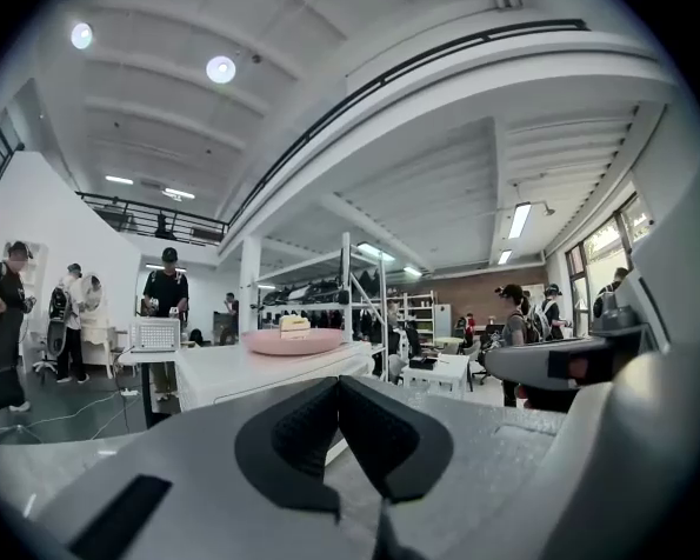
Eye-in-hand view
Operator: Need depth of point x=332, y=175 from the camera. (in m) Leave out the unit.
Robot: 1.503
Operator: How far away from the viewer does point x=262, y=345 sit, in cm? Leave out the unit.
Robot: 28.0
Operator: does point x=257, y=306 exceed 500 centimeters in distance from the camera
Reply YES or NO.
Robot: NO
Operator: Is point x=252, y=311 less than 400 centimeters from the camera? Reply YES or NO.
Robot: YES
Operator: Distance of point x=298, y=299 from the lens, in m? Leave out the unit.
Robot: 1.670
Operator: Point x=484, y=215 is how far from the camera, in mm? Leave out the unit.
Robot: 2451
